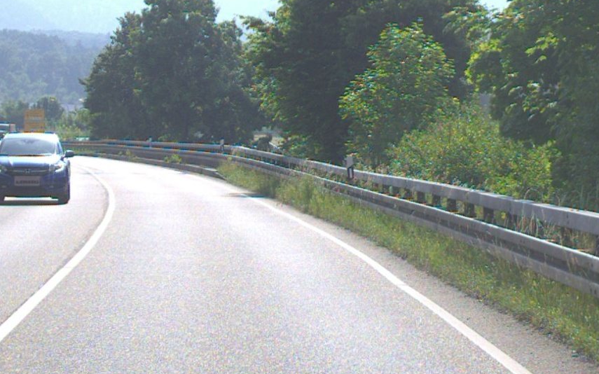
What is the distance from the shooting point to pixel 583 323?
1848 cm

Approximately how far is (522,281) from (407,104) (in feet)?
113

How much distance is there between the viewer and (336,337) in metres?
19.7

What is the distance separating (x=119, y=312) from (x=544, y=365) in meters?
6.29

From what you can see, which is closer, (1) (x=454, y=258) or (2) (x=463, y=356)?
(2) (x=463, y=356)

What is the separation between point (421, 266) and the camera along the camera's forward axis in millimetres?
29829

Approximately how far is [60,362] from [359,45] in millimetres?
50415

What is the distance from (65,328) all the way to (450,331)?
127 inches

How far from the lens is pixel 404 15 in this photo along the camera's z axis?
6514 cm

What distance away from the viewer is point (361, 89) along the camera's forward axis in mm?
66083

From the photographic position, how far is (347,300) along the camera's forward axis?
24.1 metres

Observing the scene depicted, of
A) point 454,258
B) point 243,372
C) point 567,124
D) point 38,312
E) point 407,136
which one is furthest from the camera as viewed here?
point 407,136

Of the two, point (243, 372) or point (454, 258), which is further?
point (454, 258)

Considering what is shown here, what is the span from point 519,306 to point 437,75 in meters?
36.4

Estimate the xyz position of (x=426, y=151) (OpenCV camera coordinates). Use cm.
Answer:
(253, -70, 4780)

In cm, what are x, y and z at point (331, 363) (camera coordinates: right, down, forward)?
(23, 126, 1723)

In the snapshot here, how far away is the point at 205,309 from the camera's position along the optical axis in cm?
2262

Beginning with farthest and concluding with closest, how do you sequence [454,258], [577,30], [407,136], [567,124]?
1. [407,136]
2. [567,124]
3. [577,30]
4. [454,258]

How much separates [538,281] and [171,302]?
3.69 m

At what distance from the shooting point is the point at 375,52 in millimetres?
66258

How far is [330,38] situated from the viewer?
67.2 meters

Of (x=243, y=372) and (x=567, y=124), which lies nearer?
(x=243, y=372)

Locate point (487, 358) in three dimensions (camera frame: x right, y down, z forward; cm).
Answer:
(139, 125, 1764)
